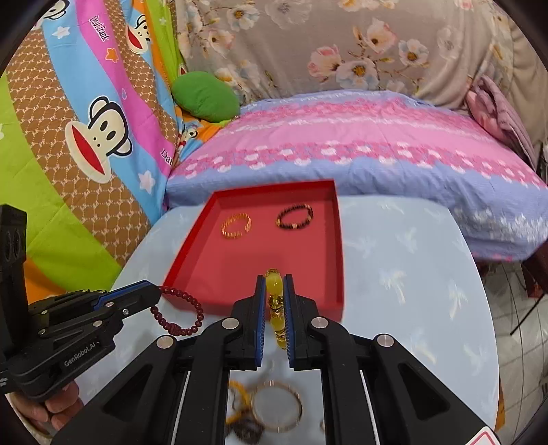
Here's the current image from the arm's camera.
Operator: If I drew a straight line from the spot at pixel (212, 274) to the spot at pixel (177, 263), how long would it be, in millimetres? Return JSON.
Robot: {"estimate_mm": 59}
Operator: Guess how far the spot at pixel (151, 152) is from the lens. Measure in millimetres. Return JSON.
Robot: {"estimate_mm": 495}
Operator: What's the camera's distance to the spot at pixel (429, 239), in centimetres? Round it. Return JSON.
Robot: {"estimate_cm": 27}
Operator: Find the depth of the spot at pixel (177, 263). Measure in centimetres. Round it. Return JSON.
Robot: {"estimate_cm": 30}
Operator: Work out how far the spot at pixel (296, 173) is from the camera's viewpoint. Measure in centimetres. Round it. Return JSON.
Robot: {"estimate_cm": 43}
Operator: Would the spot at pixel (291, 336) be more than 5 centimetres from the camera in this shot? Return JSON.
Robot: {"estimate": true}
